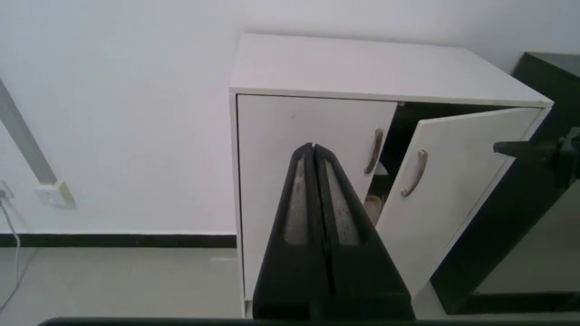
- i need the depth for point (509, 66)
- 25.7 in.
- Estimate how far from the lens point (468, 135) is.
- 17.1 in.
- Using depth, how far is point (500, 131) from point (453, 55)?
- 7.6 in.
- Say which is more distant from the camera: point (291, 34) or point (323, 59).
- Point (291, 34).
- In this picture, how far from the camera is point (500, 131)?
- 17.5 in.
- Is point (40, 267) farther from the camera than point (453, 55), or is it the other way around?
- Point (40, 267).
